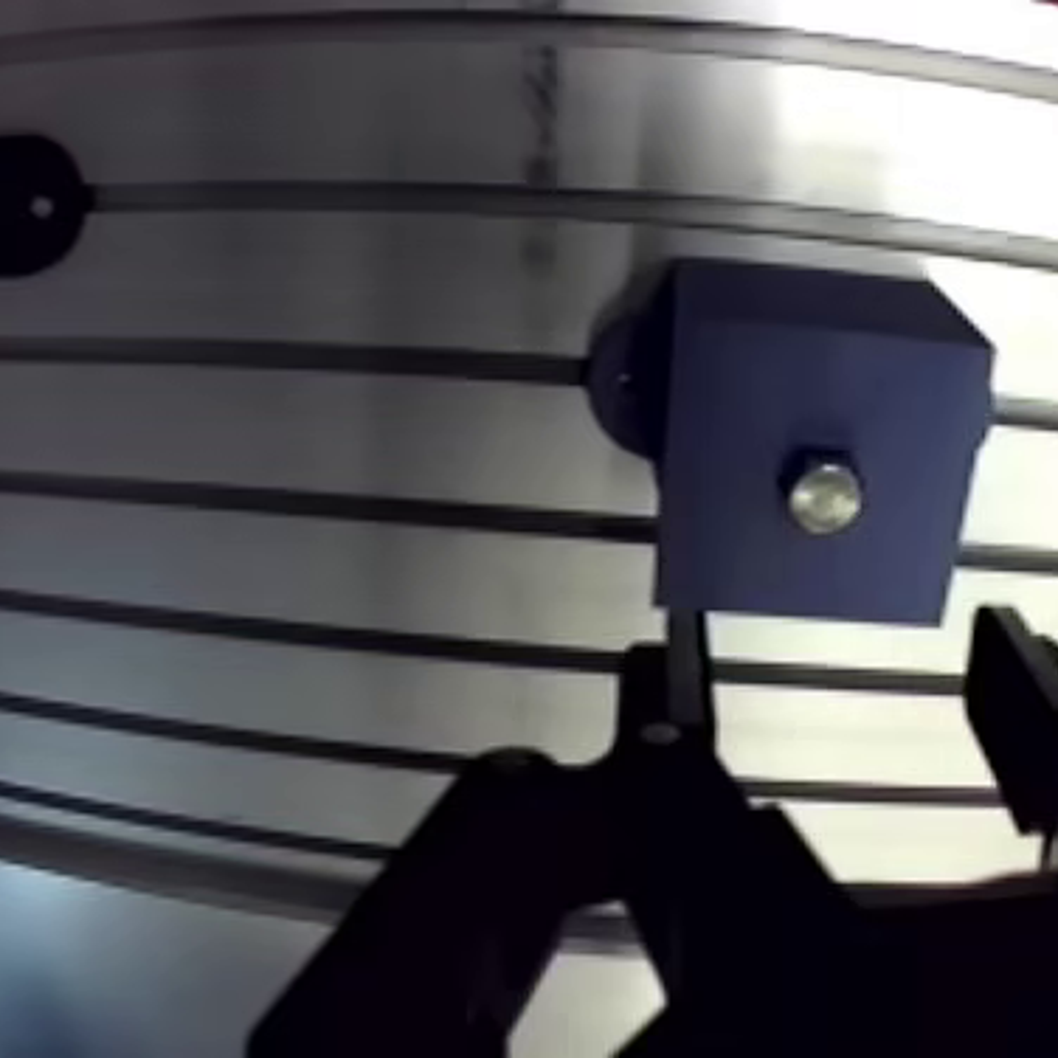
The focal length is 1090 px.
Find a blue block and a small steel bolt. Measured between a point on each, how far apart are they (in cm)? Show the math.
Blue block: at (834, 361), depth ≈ 24.1 cm
Small steel bolt: at (825, 491), depth ≈ 24.7 cm
Offset across the image ≈ 2.9 cm
Depth offset = 24.7 − 24.1 = 0.6 cm
Straight-line distance = √(offset across the image² + depth offset²) = √(2.9² + 0.6²) = 3.0 cm
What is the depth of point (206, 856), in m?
0.413
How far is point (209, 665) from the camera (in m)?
0.368
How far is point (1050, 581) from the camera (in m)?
0.342
